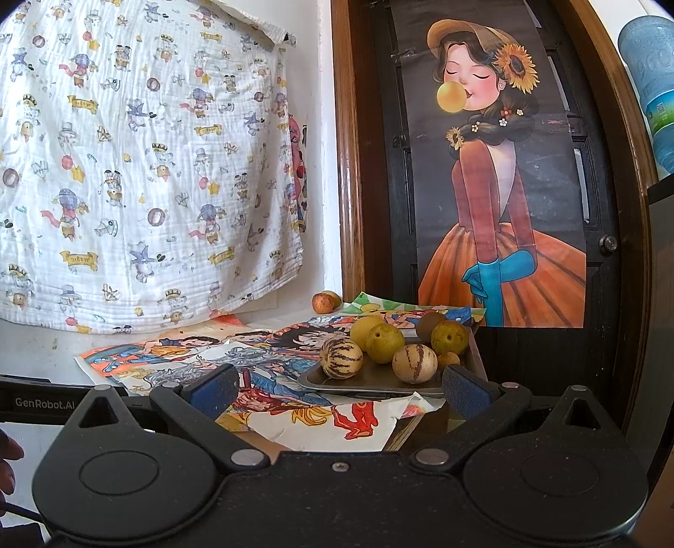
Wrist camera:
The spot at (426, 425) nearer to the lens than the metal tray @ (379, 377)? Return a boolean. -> true
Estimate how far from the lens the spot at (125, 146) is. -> 43.8 cm
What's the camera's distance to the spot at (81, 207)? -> 38.2 cm
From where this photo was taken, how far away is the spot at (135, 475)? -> 4.2 cm
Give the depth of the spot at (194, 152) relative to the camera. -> 56.6 cm
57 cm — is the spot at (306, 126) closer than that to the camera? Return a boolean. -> false
